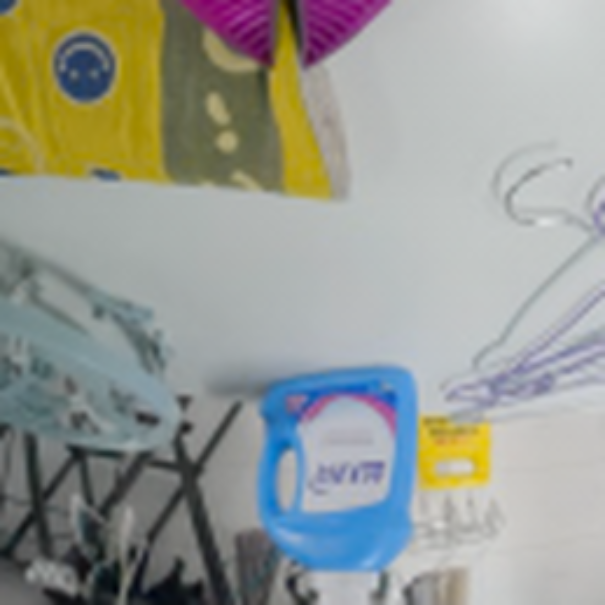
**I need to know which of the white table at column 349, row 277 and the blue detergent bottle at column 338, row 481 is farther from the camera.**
The blue detergent bottle.

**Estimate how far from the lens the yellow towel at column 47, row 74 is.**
191 millimeters.

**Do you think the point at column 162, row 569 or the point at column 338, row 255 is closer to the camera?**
The point at column 338, row 255.

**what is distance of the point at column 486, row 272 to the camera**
319 millimeters.

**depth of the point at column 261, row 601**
1004 millimeters.

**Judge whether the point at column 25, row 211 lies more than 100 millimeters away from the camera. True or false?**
True.

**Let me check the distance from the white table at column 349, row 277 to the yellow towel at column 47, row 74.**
231 millimeters.

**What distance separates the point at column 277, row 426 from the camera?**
463 millimeters.

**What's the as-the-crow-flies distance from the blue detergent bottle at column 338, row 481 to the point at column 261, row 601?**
852 millimeters.

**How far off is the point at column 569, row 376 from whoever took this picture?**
454 millimeters.

